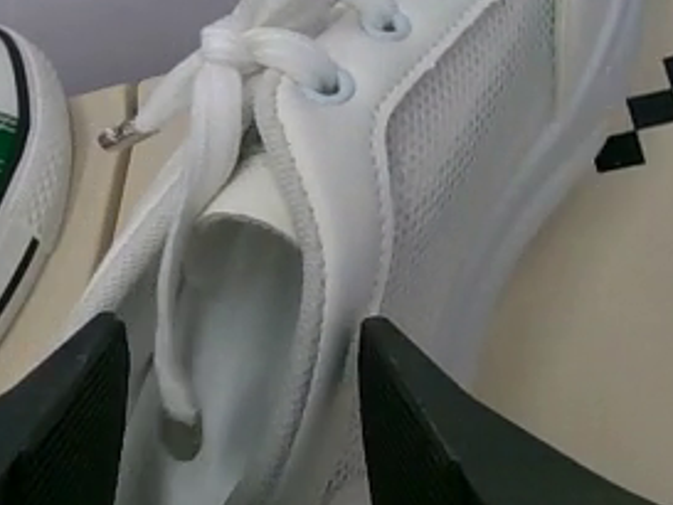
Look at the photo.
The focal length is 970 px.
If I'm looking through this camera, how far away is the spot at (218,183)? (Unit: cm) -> 15.8 centimetres
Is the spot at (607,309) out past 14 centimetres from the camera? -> yep
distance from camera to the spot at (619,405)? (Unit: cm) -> 22.0 centimetres
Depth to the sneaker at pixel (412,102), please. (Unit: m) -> 0.171 metres
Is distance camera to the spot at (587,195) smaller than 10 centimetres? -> nope
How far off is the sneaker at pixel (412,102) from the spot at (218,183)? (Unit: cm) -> 3.9 centimetres
